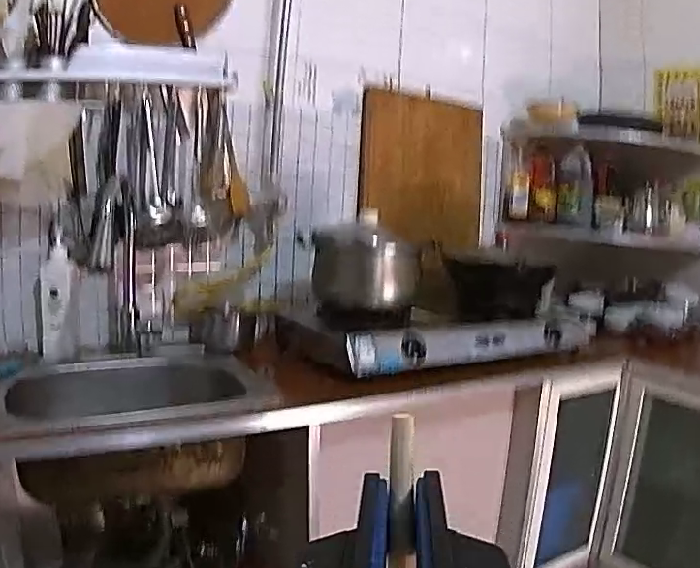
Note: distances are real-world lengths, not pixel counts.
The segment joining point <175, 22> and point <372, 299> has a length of 3 ft.
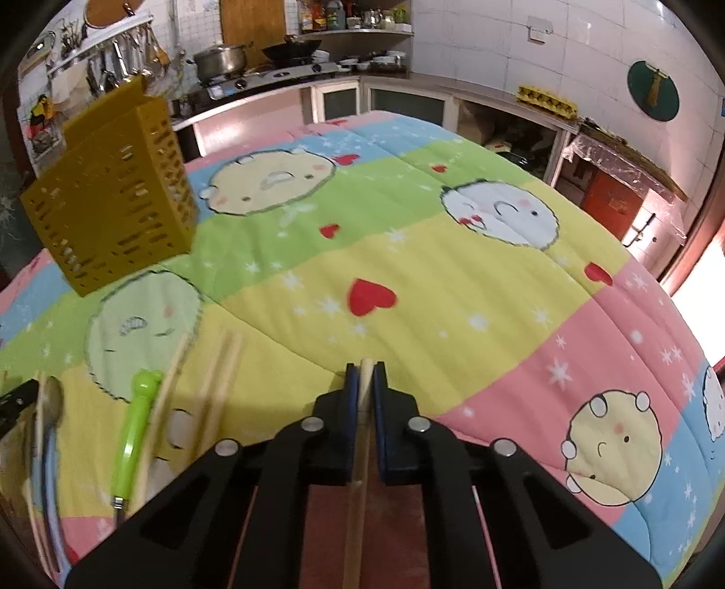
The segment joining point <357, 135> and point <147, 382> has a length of 1 ft.
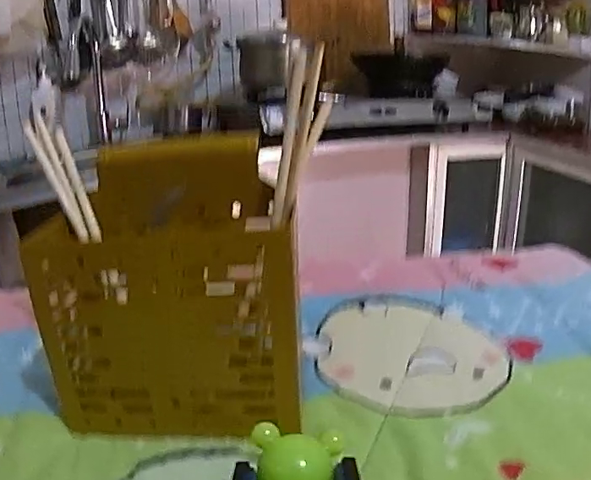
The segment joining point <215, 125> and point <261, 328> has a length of 4 ft.
